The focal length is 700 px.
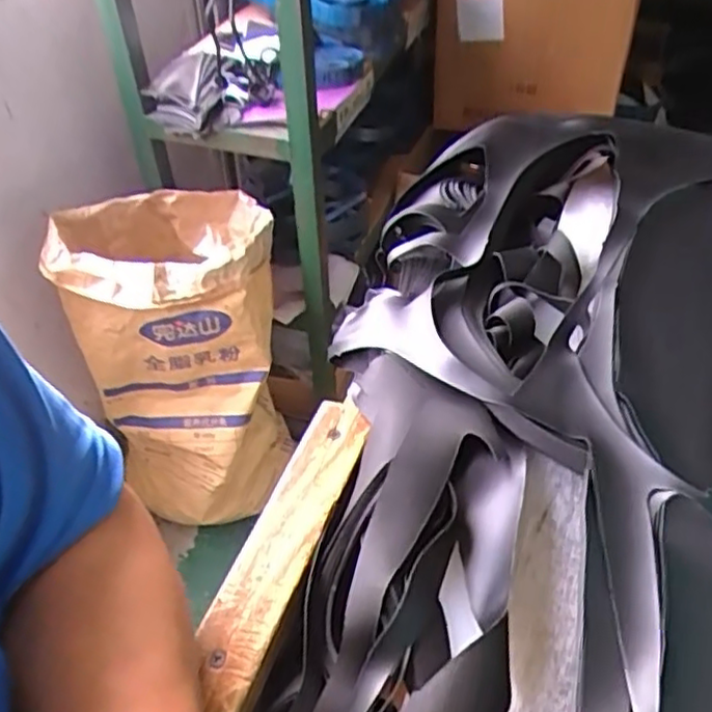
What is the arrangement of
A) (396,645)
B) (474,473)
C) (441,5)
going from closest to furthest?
(396,645)
(474,473)
(441,5)

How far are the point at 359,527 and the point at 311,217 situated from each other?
0.91 m

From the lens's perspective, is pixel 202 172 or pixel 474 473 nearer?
pixel 474 473

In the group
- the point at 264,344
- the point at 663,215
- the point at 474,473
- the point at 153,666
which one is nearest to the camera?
the point at 153,666

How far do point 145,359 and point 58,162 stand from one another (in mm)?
386

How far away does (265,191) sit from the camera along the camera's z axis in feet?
4.98

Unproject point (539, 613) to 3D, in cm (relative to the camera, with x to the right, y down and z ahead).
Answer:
(9.5, 13.3, 36.0)

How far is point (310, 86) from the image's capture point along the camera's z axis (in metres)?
1.06

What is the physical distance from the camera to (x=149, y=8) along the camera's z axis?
4.018 feet

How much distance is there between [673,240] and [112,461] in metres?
0.41

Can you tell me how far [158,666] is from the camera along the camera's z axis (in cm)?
27.6

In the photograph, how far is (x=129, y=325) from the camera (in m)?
1.19

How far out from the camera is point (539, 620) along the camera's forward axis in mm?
356

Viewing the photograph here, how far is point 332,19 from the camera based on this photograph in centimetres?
125.5

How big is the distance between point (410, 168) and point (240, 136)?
607 millimetres

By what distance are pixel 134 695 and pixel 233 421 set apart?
110.3 cm

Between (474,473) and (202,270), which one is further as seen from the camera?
(202,270)

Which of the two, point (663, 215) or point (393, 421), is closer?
point (393, 421)

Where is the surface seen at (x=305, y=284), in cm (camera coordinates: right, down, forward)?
(-9.8, -13.8, 135.8)

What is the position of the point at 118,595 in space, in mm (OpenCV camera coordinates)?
(-98, 99, 293)

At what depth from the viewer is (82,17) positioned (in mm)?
1186

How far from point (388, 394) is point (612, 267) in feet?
0.68

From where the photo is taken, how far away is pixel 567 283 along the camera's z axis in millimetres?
539
